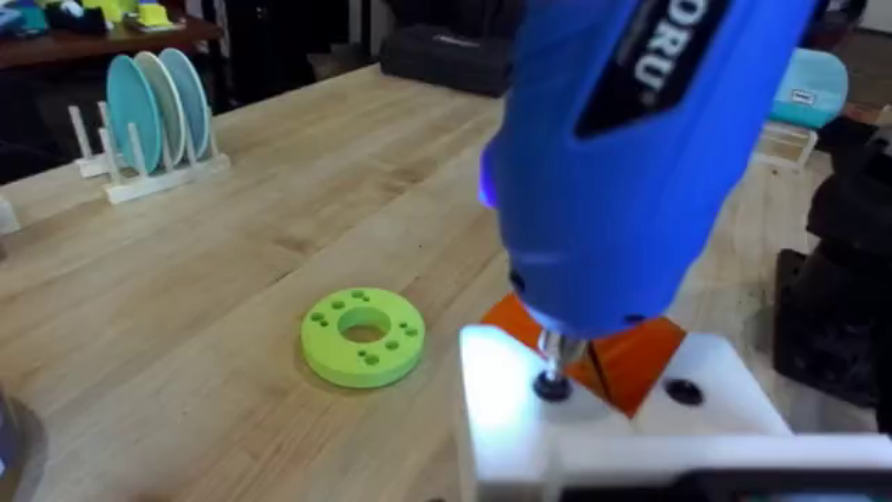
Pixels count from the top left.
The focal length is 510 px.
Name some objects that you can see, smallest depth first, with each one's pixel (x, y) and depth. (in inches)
- green round disc: [337, 360]; 13.5 in
- white plate: [160, 81]; 19.6 in
- white dish rack: [127, 183]; 19.8 in
- teal plate: [130, 96]; 20.1 in
- white plate: [194, 101]; 20.4 in
- black case: [427, 53]; 33.6 in
- black case: [271, 41]; 84.5 in

